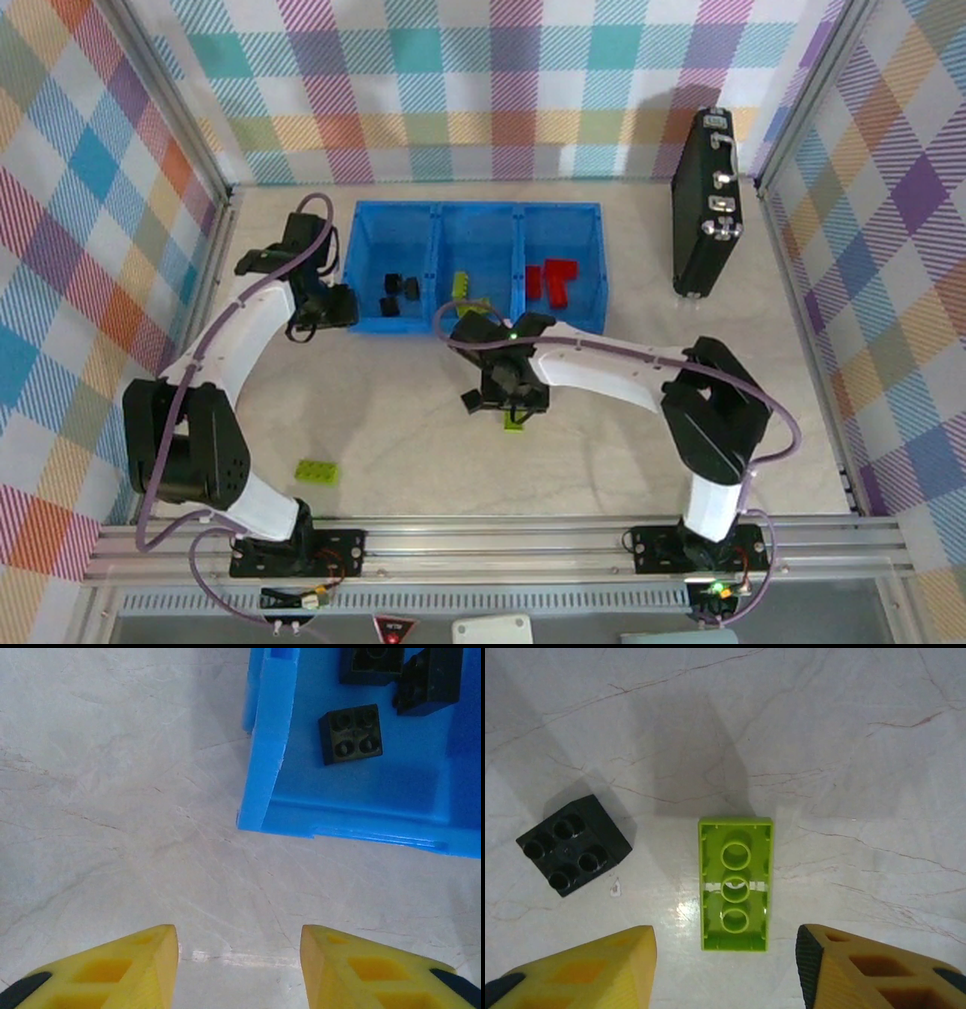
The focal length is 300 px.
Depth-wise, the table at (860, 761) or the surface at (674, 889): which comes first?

The table at (860, 761)

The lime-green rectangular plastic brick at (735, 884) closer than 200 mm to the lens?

Yes

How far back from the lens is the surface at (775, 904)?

148 mm

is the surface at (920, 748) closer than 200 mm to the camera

Yes

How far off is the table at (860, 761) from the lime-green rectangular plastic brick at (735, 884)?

77 mm

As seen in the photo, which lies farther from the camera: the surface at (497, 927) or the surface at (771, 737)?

The surface at (497, 927)

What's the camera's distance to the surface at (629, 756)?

130 mm

